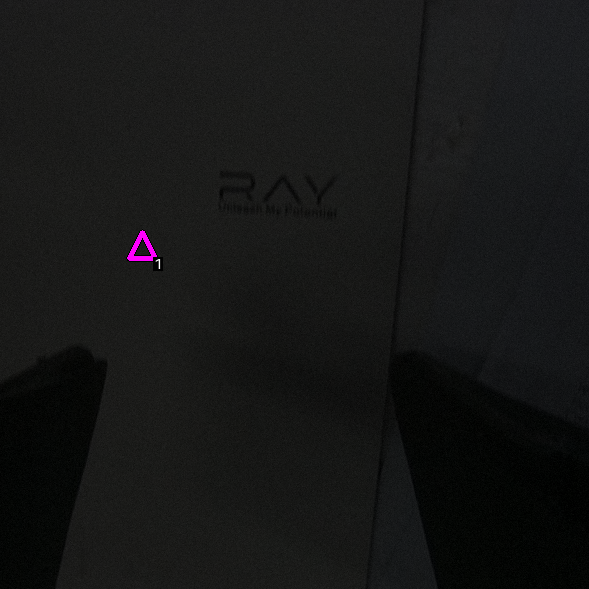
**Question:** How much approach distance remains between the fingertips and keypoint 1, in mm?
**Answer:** The fingertips would draw even with keypoint 1 after a forward move of 65 millimetres.

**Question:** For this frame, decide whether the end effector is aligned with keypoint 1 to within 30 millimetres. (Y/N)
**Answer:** N

